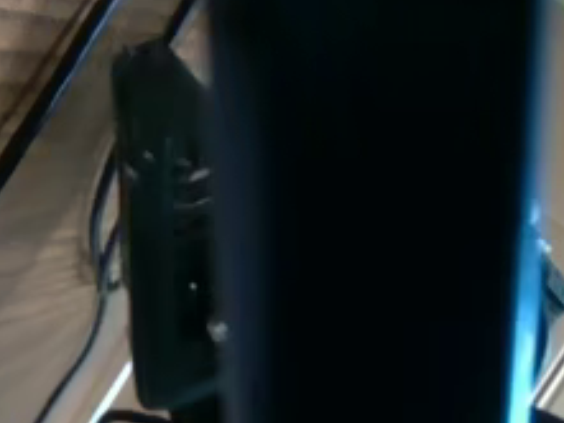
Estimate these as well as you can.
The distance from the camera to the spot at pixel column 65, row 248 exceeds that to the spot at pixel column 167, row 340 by 136 millimetres.
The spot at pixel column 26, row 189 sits 259 millimetres from the camera.
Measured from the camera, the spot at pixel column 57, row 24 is 213 millimetres away.
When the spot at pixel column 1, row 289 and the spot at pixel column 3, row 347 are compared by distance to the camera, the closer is the spot at pixel column 1, row 289.
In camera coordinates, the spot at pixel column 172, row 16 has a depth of 297 millimetres.
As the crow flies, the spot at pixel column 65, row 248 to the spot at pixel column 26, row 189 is 81 millimetres.
